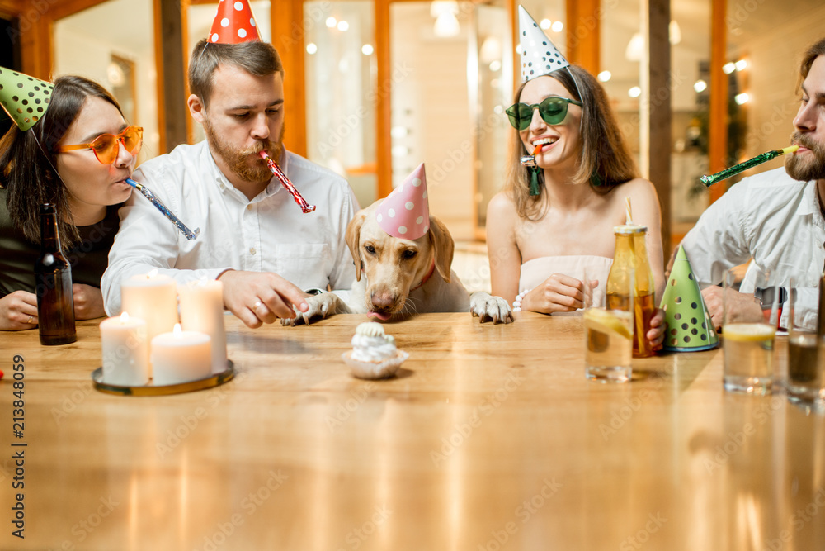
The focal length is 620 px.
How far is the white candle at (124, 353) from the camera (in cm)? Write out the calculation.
Edge pixels: (123, 312), (127, 386)
Real size ≈ 12.5 cm
Apparent size = √((127 − 123)² + (386 − 312)²) = 74 px
Depth = focal length × real size ÷ apparent size = 620 × 12.5 ÷ 74 = 104.7 cm
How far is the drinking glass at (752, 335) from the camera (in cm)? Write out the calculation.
Edge pixels: (729, 271), (727, 390)
Real size ≈ 19.6 cm
Apparent size = √((729 − 727)² + (390 − 271)²) = 119 px
Depth = focal length × real size ÷ apparent size = 620 × 19.6 ÷ 119 = 102.1 cm
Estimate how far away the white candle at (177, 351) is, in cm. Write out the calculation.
Edge pixels: (178, 323), (178, 383)
Real size ≈ 10.2 cm
Apparent size = 383 − 323 = 60 px
Depth = focal length × real size ÷ apparent size = 620 × 10.2 ÷ 60 = 105.4 cm
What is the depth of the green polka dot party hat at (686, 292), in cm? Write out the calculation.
Edge pixels: (679, 246), (717, 346)
Real size ≈ 21.6 cm
Apparent size = √((717 − 679)² + (346 − 246)²) = 107 px
Depth = focal length × real size ÷ apparent size = 620 × 21.6 ÷ 107 = 125.2 cm
